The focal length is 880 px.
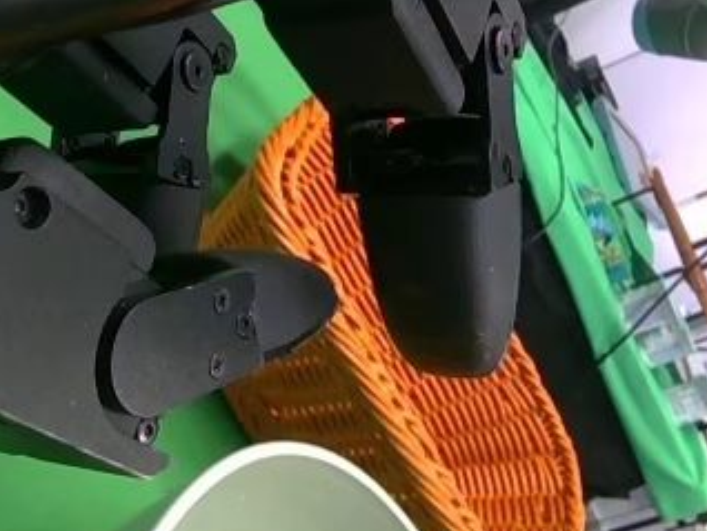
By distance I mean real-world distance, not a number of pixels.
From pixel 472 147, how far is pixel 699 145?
2145 mm

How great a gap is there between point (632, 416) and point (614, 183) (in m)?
0.514

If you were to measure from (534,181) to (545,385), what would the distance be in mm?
251

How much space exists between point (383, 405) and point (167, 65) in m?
0.206

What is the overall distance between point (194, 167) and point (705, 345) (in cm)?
113.5

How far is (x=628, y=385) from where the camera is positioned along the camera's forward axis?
1012 millimetres

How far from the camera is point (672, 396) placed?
3.476ft

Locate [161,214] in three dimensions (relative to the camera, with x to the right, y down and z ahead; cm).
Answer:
(-3.5, -1.0, 16.4)

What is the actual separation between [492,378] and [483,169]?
0.394 meters

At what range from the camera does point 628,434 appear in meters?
1.035

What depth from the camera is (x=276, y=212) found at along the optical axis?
0.337 meters

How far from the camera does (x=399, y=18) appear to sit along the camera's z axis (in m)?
0.122

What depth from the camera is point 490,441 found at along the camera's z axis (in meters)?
0.519

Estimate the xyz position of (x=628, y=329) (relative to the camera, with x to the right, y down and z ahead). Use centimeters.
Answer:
(31.6, 7.3, 100.1)

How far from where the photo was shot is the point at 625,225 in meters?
1.241

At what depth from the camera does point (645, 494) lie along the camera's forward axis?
1.068 meters

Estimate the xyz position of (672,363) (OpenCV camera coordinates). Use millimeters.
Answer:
(393, 120, 1071)

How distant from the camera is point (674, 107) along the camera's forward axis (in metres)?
2.071

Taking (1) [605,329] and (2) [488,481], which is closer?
(2) [488,481]
